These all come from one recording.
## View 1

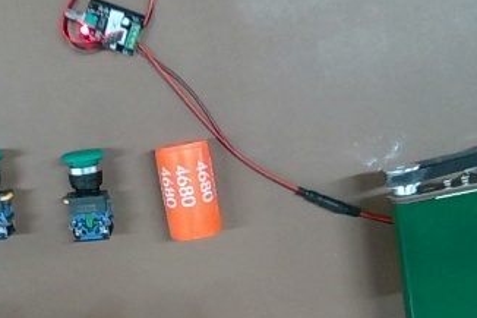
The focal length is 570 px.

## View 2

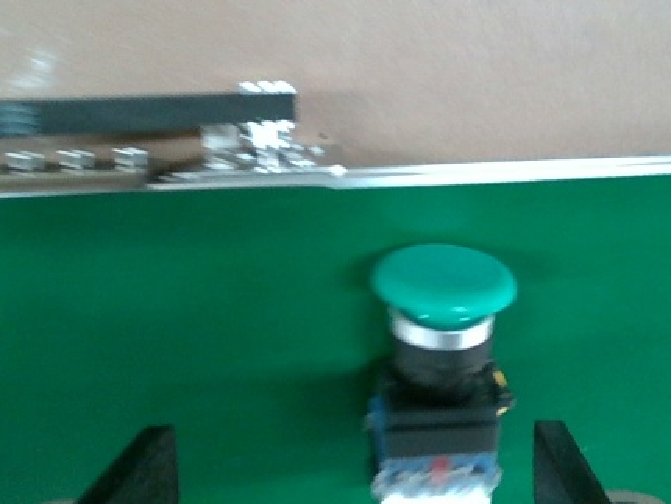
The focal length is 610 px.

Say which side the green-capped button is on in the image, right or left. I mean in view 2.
right

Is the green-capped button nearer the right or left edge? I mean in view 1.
left

